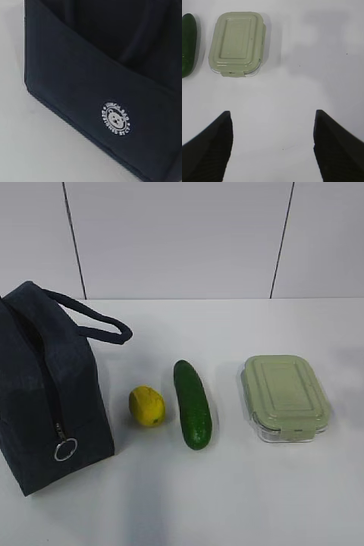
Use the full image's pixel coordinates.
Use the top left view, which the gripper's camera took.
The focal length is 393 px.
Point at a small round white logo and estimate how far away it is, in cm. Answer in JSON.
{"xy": [116, 119], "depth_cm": 37.2}
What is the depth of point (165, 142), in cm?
33.8
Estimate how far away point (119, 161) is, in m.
0.419
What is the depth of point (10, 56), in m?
0.555
